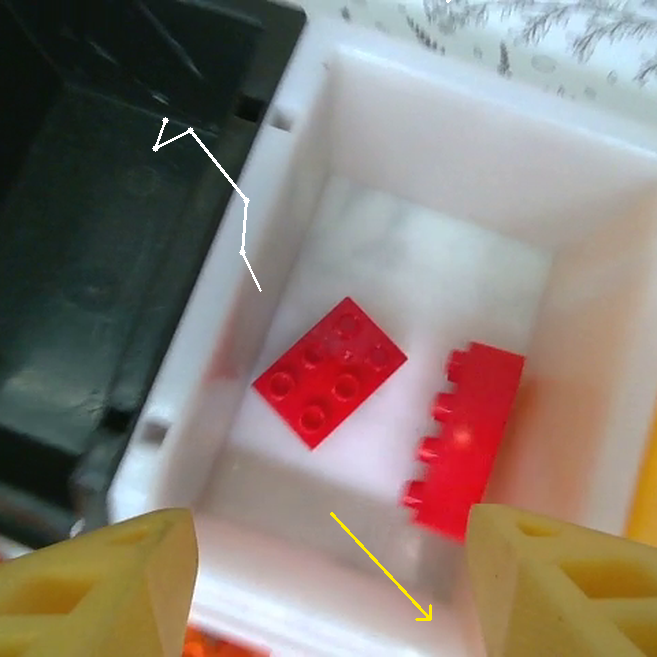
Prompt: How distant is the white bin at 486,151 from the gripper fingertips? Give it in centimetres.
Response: 12.9 cm

